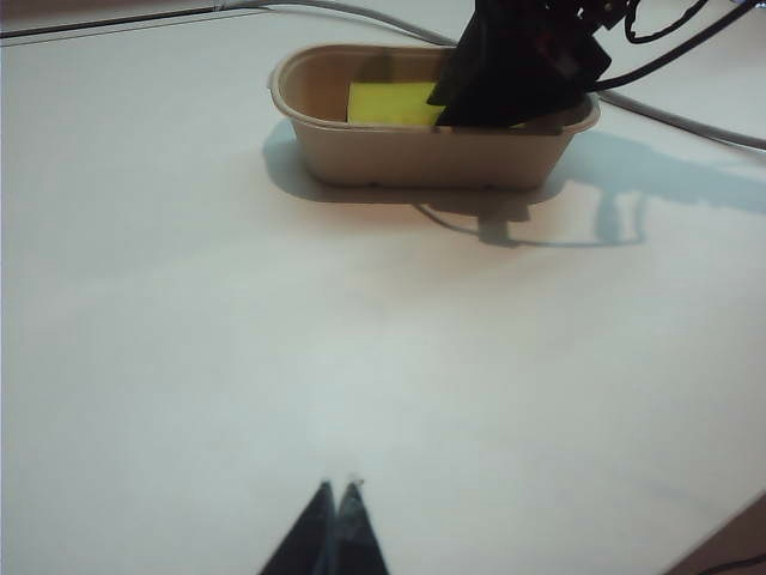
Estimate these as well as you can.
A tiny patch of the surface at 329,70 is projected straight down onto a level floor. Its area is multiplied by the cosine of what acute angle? 70°.
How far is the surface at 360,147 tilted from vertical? 18°.
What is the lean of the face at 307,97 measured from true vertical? 19°.
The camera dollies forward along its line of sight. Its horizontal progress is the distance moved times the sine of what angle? 46°.
